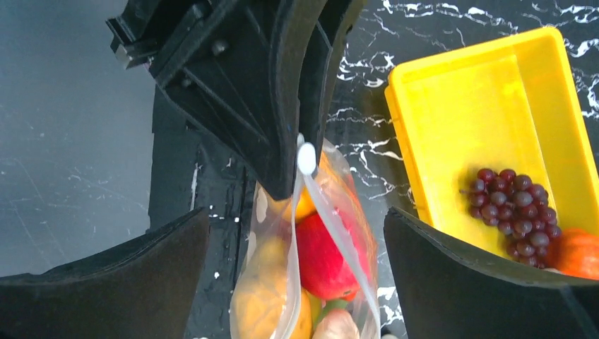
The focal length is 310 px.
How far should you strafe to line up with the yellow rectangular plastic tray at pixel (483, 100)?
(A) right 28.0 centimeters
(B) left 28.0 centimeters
A
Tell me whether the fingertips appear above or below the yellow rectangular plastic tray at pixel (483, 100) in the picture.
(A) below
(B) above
A
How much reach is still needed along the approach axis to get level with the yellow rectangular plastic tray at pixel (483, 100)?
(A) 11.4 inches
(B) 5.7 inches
A
